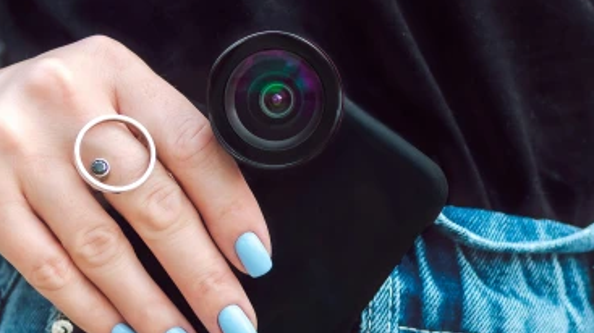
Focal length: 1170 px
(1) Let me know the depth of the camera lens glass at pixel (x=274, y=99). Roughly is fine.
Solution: 36 centimeters
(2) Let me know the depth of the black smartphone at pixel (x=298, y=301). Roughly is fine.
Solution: 38 centimeters
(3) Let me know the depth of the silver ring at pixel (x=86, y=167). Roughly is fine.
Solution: 37 centimeters
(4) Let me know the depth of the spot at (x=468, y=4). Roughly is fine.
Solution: 42 centimeters
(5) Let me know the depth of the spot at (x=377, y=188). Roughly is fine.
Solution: 38 centimeters
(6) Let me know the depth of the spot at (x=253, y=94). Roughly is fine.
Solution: 36 centimeters
